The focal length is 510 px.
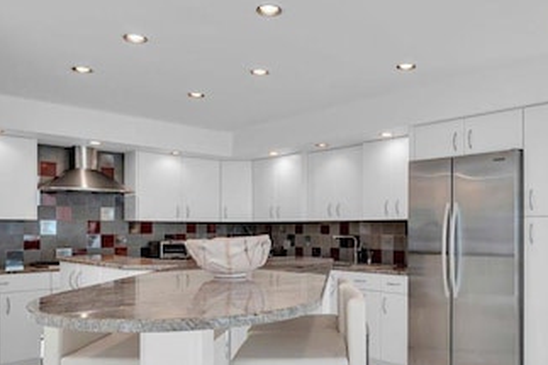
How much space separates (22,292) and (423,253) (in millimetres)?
3439

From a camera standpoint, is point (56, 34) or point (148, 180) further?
point (148, 180)

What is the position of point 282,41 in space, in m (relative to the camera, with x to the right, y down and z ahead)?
(0.07, -0.83, 3.13)

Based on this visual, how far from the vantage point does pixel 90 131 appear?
16.0ft

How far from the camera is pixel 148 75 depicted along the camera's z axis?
12.6 ft

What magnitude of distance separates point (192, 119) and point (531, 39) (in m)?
3.27

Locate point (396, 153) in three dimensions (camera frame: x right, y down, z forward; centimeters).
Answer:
(112, -25, 452)

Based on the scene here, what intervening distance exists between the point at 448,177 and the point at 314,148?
182cm

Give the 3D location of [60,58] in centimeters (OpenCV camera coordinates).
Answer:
(-136, -78, 351)

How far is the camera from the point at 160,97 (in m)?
4.44

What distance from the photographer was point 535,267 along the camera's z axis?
129 inches

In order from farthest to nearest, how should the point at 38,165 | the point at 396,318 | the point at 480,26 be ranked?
the point at 38,165
the point at 396,318
the point at 480,26

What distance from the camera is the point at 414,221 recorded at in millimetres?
3965

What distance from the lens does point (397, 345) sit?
4.13m

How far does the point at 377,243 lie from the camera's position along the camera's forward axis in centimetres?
517

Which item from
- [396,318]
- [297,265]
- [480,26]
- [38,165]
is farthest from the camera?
[38,165]

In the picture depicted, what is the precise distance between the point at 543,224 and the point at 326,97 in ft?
6.65

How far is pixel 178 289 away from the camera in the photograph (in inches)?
70.9

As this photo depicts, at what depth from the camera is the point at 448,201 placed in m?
3.71

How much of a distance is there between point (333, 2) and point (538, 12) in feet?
3.49

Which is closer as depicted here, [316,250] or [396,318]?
[396,318]

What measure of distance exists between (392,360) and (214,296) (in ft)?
10.1

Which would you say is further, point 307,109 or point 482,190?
point 307,109
